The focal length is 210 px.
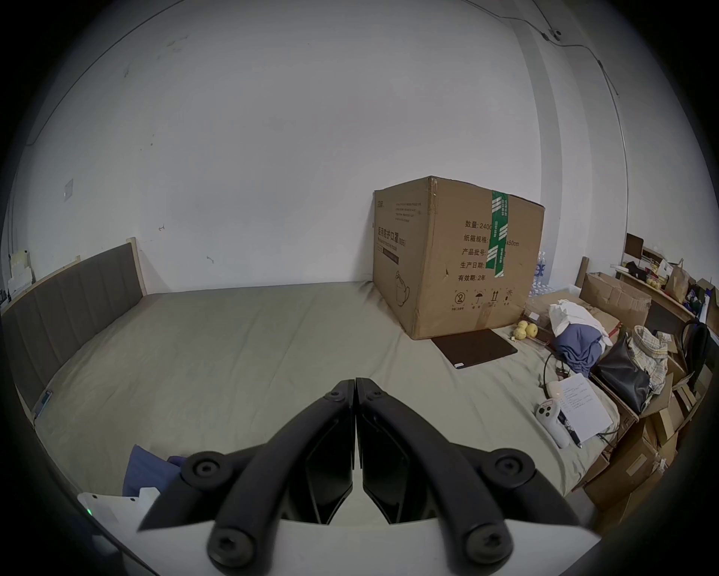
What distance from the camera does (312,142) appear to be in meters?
0.900

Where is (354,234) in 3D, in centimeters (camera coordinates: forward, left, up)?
(112.2, 2.5, 29.1)

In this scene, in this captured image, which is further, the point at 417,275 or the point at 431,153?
the point at 431,153

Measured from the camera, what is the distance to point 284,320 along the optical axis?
2.477 ft

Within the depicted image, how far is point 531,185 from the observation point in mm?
1214

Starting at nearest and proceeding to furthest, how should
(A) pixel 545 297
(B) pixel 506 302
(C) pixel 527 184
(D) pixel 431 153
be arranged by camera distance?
(B) pixel 506 302
(A) pixel 545 297
(D) pixel 431 153
(C) pixel 527 184

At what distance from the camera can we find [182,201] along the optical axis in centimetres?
84.4

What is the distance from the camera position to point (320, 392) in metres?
0.451

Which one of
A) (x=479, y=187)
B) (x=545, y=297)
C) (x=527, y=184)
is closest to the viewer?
(x=479, y=187)

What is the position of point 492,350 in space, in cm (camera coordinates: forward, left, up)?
(58.8, -43.3, -20.2)

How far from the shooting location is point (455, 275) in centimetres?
60.5

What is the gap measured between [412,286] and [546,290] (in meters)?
1.128

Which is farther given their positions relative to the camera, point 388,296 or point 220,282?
point 220,282

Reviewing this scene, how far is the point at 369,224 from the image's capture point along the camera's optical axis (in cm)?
111.8

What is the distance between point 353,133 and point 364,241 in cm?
59.6

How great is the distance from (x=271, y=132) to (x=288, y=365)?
107.6 cm

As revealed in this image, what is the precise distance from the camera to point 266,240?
1.035 m

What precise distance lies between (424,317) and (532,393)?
1.315ft

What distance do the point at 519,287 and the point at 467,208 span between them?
16.22 inches

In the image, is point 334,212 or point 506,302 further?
point 334,212

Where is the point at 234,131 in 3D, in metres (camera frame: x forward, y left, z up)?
(0.781, 0.648, 0.819)

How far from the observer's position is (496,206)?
0.545 meters

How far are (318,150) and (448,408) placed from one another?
1171mm
